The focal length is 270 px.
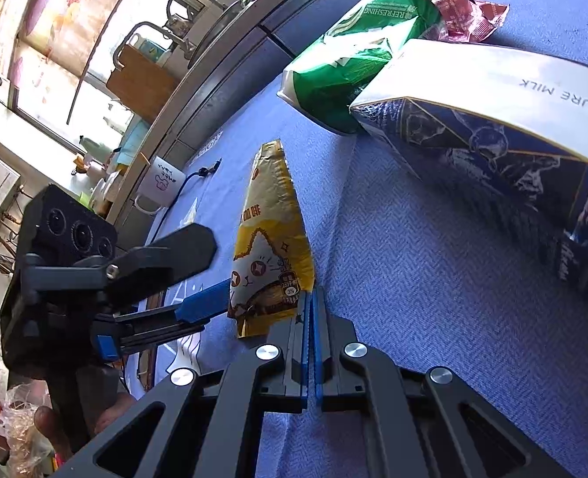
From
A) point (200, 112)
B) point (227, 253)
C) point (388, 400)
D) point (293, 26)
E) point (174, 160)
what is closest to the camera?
point (388, 400)

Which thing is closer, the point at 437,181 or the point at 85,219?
the point at 437,181

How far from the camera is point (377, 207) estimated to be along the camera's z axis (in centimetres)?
12.8

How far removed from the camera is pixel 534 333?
0.190ft

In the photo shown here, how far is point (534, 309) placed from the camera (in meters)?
0.061

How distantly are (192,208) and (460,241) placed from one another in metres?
0.367

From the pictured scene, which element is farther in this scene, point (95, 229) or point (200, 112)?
point (200, 112)

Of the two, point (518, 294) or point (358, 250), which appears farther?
point (358, 250)

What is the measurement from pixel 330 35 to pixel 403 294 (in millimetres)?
165

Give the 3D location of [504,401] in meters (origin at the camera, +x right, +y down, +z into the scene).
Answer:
(0.068, 0.054, 0.056)

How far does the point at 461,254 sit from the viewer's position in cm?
8.9

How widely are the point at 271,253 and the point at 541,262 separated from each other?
0.115m

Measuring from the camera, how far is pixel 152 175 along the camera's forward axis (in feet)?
1.607

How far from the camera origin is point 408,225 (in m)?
0.112

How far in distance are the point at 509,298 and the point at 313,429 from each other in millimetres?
100

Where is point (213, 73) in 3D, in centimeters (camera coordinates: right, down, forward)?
(-19.8, -39.2, 54.1)

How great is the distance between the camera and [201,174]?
40.9 centimetres

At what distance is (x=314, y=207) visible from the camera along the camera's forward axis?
0.544ft

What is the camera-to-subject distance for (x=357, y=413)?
0.094m

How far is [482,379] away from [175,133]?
2.634 feet

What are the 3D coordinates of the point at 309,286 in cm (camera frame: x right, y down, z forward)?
(0.7, 2.3, 12.9)

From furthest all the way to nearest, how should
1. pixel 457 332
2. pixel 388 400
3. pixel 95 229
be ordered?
pixel 95 229, pixel 457 332, pixel 388 400

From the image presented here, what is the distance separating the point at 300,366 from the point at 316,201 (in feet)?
0.360
